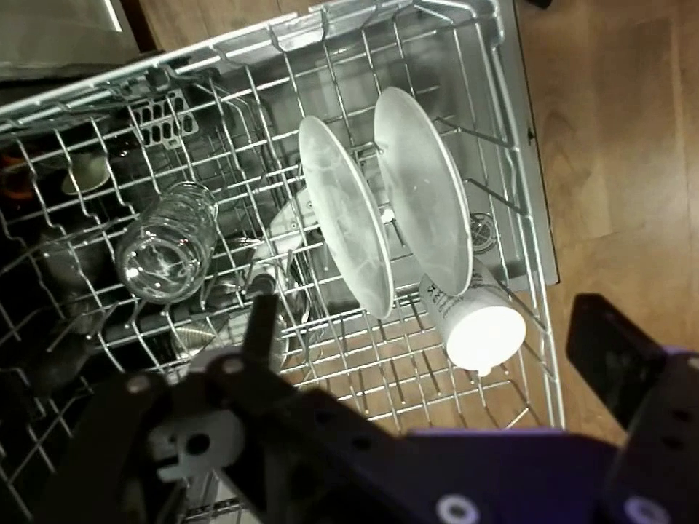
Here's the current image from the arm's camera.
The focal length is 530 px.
camera range to the outer plate at [426, 190]:
47.1 cm.
the white cup at [486, 338] camera distance:
53.5 cm.
the surface at [694, 296] depth from viewpoint:
133.9 cm.
Euclidean the surface at [694, 296]–the white cup at [486, 338]:
107.1 cm.
